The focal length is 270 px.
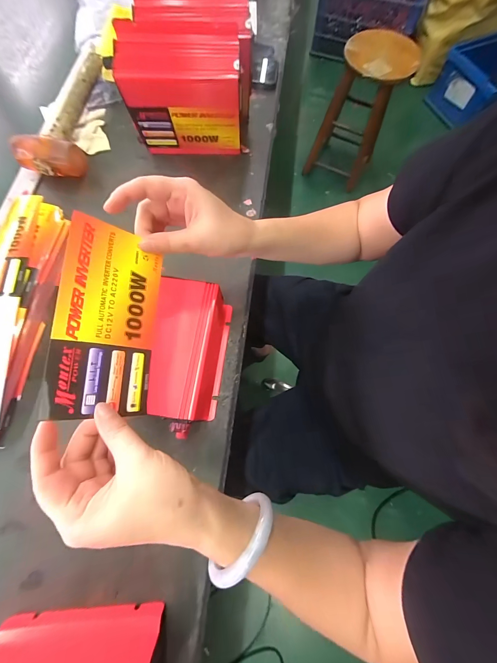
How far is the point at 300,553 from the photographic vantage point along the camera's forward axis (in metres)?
0.252

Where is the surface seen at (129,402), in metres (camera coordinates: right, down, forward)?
(-0.104, 0.062, 0.233)

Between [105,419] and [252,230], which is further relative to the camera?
[252,230]

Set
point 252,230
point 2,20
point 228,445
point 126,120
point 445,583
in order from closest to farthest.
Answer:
point 445,583
point 252,230
point 228,445
point 126,120
point 2,20

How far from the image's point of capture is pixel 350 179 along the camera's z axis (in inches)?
52.21

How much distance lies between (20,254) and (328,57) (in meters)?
2.075

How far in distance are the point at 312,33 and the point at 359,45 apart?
2.714 ft

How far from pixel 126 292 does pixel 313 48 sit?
210.6cm

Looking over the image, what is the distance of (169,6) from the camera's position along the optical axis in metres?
0.371

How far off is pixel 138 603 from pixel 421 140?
200.7cm

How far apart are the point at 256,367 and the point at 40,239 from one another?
89.4cm

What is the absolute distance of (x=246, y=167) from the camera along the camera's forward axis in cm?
47.4

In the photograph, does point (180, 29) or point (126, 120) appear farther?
point (126, 120)

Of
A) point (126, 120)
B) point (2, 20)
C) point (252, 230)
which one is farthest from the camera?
point (2, 20)

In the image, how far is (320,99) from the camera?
1.587m

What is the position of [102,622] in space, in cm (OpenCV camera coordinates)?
(-15.3, 30.4, 27.8)

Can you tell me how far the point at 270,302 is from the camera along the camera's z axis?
0.583 metres

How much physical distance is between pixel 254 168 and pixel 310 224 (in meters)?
0.216

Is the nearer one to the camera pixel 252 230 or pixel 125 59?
pixel 252 230

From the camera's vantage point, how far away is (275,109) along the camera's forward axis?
54.1 cm

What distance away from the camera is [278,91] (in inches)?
21.44

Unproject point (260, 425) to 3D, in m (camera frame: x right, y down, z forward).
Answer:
(0.023, 0.186, 0.523)

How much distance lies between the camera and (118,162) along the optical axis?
48.2 centimetres
